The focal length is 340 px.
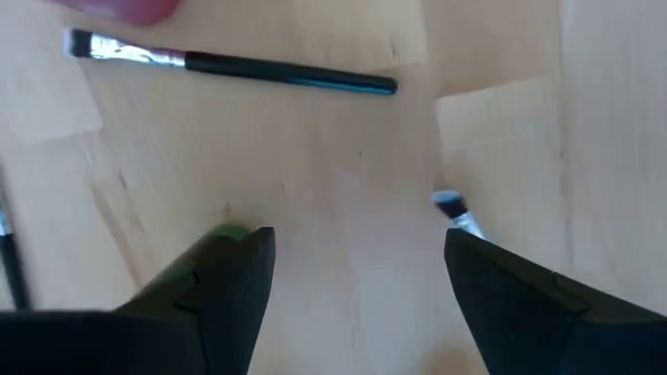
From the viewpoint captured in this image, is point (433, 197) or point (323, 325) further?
point (323, 325)

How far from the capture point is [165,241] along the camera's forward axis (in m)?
0.160

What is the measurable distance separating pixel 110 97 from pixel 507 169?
16.8 cm

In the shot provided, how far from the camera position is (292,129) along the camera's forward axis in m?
0.140

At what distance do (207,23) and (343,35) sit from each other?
5.4 cm

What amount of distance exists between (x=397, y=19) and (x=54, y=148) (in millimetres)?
160

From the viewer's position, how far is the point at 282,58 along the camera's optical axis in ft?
0.435

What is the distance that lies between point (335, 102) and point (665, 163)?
0.129 meters

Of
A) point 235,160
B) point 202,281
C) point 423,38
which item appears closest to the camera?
point 202,281

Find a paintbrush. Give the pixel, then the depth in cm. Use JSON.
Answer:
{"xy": [235, 66], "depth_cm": 13.2}

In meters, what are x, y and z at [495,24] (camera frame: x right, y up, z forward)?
(0.059, 0.058, 0.122)

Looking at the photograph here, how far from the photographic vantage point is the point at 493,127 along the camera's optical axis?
13.1 centimetres

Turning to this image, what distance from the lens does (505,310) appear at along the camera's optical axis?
0.075m

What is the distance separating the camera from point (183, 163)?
148 millimetres

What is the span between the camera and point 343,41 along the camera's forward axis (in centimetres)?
12.9

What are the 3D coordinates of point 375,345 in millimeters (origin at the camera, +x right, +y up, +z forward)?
(21, -77, 163)

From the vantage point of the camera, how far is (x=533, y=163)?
0.133m

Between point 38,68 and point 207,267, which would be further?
point 38,68
